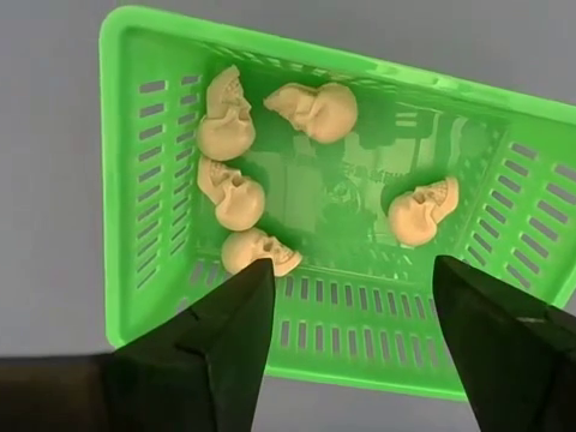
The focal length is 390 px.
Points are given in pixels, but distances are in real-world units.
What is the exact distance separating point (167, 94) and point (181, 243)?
6.9cm

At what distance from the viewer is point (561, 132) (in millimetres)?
124

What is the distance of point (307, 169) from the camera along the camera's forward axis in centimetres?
16.6

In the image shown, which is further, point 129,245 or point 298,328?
point 298,328

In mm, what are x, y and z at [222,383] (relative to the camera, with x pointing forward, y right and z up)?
(67, -11, -29)

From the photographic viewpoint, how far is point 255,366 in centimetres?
8.6

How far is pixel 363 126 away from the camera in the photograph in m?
0.157

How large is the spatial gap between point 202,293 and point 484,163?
0.435 ft

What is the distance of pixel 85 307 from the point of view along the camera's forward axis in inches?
8.15

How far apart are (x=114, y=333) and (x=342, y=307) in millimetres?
91

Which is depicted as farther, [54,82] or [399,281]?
[399,281]

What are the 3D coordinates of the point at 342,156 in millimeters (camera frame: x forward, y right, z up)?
(163, 23, 25)

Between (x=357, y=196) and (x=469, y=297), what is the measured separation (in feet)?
0.306

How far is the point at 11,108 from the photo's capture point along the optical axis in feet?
0.537

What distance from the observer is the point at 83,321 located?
211 mm

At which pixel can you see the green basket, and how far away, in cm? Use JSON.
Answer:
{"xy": [135, 143], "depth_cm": 11.6}

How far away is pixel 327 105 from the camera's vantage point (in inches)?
5.38

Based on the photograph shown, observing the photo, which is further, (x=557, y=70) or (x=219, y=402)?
(x=557, y=70)
